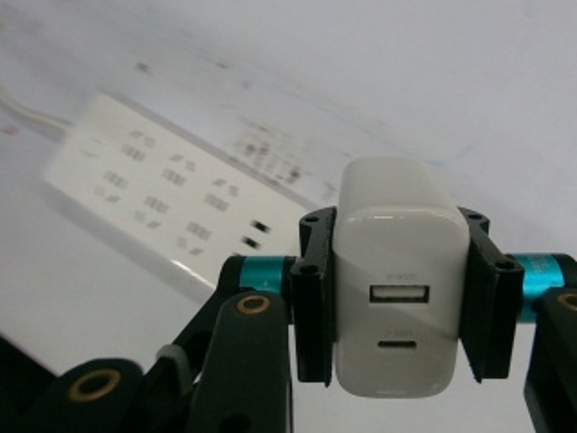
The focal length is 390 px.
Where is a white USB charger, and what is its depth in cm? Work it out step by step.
Pixel: (401, 230)
Edges: (338, 277), (462, 277)
Apparent span = 462 - 338 = 124 px
True span ≈ 2.9 cm
Distance from the camera = focal length × true span / apparent span = 390 × 2.9 / 124 = 9.1 cm
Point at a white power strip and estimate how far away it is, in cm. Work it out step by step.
Pixel: (164, 192)
Edges: (150, 248), (206, 151)
Apparent span = √((206 - 150)² + (248 - 151)²) = 112 px
True span ≈ 8.4 cm
Distance from the camera = focal length × true span / apparent span = 390 × 8.4 / 112 = 29.2 cm
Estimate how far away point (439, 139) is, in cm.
31.7
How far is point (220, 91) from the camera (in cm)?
34.2
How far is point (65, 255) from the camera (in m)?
0.328
